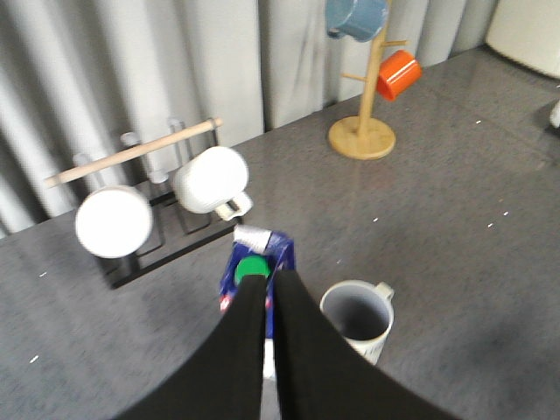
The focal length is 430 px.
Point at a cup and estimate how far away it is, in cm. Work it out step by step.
Pixel: (399, 70)
Opposite edges: (384, 60), (407, 88)
Span in the image = sqrt((407 - 384)^2 + (88 - 60)^2) = 36 px
True span: about 6.5 cm
Distance from the camera = focal length * true span / span in the image = 430 * 6.5 / 36 = 77.6 cm
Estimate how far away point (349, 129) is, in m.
0.886
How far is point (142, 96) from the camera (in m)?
0.690
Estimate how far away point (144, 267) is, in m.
0.652
